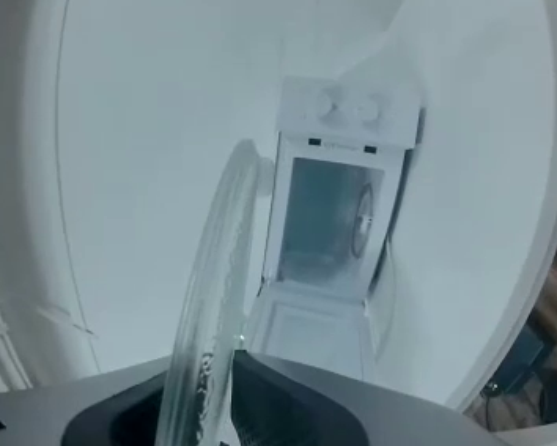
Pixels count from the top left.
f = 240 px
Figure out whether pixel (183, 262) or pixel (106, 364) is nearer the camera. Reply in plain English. Measured from the camera, the closer of pixel (106, 364) and pixel (183, 262) is pixel (183, 262).
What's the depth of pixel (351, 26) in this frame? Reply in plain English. The depth of pixel (351, 26) is 0.582m.
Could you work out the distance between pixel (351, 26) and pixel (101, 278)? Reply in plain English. Pixel (351, 26) and pixel (101, 278) sit about 1.497m from each other.
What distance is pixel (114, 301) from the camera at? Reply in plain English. From the viewpoint of this photo, pixel (114, 301) is 1.043m away.
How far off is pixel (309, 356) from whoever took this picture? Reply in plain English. As far as I can tell, pixel (309, 356) is 0.405m from the camera.
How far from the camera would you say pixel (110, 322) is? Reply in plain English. Pixel (110, 322) lies at roughly 1.102m from the camera.
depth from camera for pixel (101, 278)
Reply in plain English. Pixel (101, 278) lies at roughly 1.015m from the camera.
